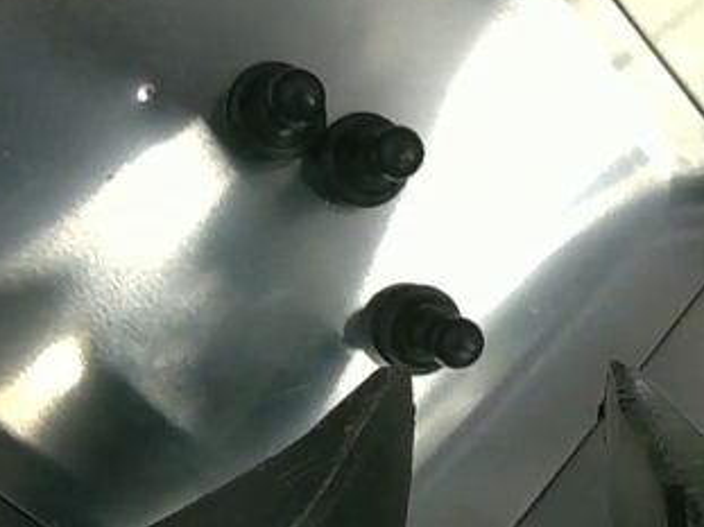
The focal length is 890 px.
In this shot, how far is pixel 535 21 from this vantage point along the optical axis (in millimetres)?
215

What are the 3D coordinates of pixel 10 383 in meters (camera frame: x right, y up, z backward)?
(-0.068, -0.024, -0.191)

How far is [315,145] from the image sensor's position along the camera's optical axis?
197 mm

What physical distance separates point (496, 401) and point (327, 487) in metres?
0.132

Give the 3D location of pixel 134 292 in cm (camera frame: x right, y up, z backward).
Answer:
(-4.5, -0.6, -19.6)

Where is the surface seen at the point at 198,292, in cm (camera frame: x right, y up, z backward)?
(-3.2, -0.6, -19.9)

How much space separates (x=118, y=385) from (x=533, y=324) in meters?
0.098

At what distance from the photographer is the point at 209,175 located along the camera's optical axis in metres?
0.198

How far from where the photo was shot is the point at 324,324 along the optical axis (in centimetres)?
20.7

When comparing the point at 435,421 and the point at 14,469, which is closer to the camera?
the point at 14,469

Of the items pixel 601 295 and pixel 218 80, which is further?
pixel 601 295

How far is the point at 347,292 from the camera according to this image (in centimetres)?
20.8

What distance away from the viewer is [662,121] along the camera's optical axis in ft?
0.742

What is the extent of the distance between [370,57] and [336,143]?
26 mm

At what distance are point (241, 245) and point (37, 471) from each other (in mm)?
62

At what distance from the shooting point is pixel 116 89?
0.193 m

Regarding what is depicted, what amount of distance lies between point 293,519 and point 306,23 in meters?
0.140

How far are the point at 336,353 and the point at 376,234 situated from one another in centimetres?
2.9

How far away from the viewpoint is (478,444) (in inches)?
8.62

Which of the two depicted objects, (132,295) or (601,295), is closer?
(132,295)

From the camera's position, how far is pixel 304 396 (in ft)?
0.678
